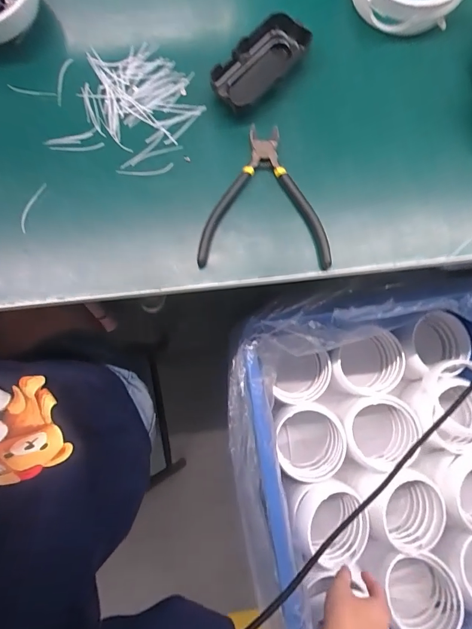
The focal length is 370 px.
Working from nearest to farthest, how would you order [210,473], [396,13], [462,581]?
[396,13]
[462,581]
[210,473]

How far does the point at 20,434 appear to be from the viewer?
36.3cm

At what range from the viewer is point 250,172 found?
35.1 centimetres

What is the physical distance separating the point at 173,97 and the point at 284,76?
0.112m

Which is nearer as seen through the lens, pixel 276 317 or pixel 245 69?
pixel 245 69

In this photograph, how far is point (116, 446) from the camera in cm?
43.6

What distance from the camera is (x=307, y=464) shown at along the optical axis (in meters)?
0.656

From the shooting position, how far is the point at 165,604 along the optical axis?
24.2 centimetres

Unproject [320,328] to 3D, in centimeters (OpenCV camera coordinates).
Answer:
(11.6, 1.8, 52.0)

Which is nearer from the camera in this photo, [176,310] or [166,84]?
[166,84]

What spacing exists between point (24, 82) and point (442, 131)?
447 mm

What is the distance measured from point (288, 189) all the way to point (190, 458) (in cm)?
87.4

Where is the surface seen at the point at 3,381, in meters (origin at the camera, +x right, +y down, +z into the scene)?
(-0.263, 0.074, 0.423)

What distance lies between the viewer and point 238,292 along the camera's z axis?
1007mm

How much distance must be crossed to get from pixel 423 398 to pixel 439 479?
0.412 ft

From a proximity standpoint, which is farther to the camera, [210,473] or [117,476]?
[210,473]

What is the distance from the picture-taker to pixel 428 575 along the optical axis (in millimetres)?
644

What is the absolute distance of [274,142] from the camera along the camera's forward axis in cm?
35.4

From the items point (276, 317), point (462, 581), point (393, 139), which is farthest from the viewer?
point (462, 581)

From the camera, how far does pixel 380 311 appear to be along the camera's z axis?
20.60 inches

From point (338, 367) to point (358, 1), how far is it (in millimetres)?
472

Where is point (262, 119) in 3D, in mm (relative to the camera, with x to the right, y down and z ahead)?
(28, -209, 391)

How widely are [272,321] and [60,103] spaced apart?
35.0cm
